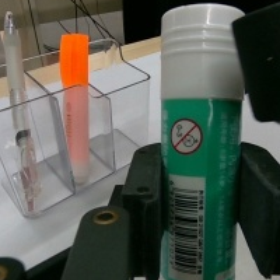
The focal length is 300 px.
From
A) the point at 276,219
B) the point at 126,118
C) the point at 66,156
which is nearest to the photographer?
the point at 276,219

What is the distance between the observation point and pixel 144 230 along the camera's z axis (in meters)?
0.066

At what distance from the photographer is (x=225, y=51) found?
0.076m

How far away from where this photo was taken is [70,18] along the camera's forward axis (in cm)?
168.9

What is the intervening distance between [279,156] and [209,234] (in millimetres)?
261

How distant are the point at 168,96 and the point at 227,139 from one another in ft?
0.064

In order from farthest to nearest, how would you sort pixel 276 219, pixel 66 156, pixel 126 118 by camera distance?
1. pixel 126 118
2. pixel 66 156
3. pixel 276 219

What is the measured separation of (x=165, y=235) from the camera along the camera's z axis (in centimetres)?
8.5

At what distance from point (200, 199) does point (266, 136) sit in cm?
28.6

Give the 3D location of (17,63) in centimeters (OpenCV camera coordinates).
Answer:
(-8.8, -5.5, 23.2)

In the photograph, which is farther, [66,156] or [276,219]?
[66,156]

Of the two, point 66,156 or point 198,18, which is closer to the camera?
point 198,18

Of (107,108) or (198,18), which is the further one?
(107,108)

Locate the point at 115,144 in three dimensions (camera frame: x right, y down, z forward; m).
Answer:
(-0.020, 0.004, 0.269)

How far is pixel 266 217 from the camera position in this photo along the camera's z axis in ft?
0.218

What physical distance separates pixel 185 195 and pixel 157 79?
37.9 centimetres

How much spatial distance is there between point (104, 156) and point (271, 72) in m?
0.216

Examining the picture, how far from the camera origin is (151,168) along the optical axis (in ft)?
0.261

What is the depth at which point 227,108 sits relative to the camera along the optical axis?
0.078 meters

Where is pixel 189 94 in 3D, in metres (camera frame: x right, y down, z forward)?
(0.013, -0.012, 0.077)

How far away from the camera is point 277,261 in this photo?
0.065 m

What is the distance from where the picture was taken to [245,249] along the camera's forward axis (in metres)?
0.223

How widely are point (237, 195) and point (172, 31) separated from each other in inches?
1.90
